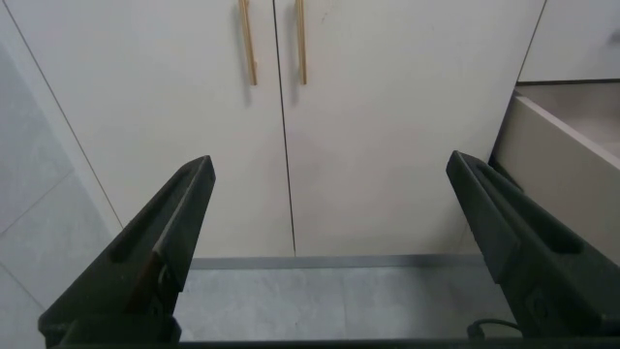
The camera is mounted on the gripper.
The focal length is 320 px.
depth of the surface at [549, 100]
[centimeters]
52.8 centimeters

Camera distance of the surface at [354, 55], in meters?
0.476 meters

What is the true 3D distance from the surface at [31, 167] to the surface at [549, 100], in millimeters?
867 millimeters

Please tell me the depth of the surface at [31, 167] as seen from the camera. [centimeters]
51.7 centimeters

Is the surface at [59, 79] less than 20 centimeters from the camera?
No

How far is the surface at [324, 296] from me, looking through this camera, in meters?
0.769 meters

